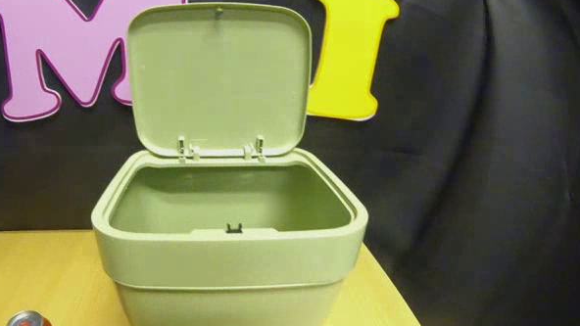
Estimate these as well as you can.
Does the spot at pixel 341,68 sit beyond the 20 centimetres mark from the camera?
yep
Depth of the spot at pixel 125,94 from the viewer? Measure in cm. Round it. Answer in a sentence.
I'd say 45 centimetres.
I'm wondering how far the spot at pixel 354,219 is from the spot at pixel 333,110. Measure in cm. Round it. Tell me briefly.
About 38 centimetres, straight-line.
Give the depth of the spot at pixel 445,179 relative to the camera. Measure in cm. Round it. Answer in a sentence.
It's roughly 70 centimetres from the lens.
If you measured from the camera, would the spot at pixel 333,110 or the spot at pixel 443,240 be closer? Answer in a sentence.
The spot at pixel 333,110 is the nearer one.
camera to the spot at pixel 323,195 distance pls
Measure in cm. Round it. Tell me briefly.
About 30 centimetres from the camera.
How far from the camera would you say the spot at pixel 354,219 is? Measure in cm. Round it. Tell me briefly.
23 centimetres from the camera.
